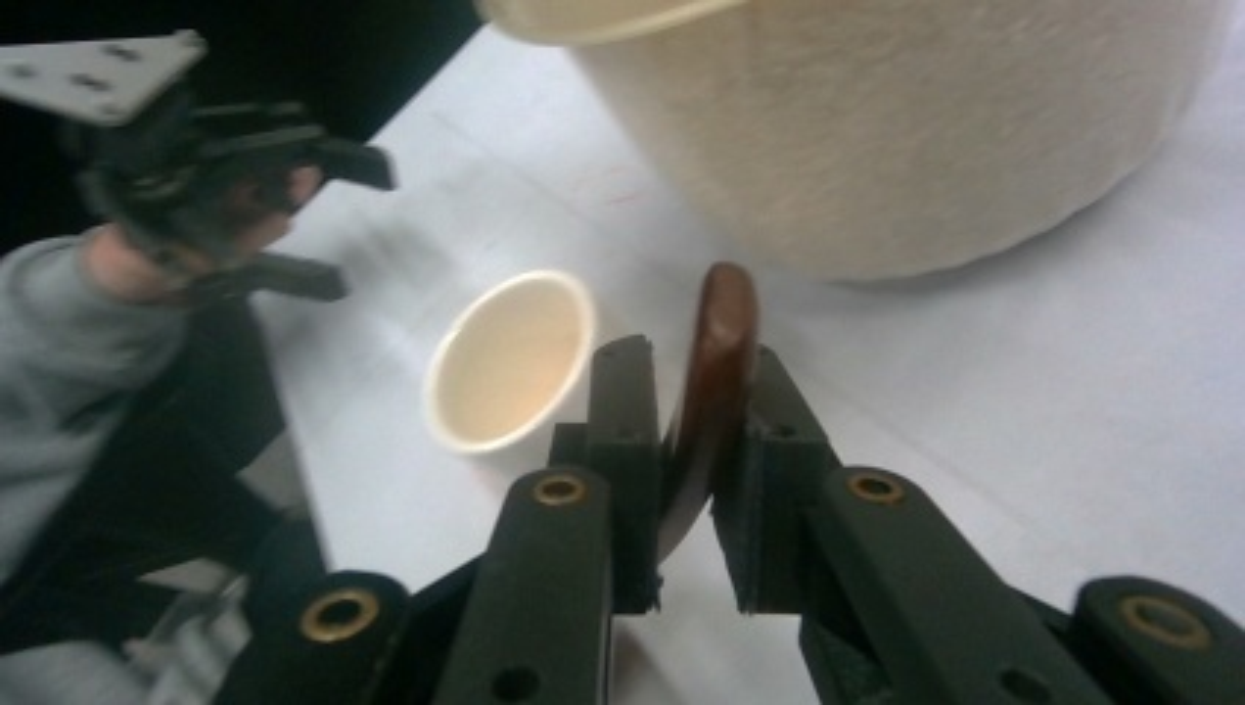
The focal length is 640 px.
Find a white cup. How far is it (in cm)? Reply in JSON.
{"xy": [506, 371], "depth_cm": 22.3}
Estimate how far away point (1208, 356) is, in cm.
15.8
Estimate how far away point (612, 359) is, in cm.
10.3
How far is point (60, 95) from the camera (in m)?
0.270
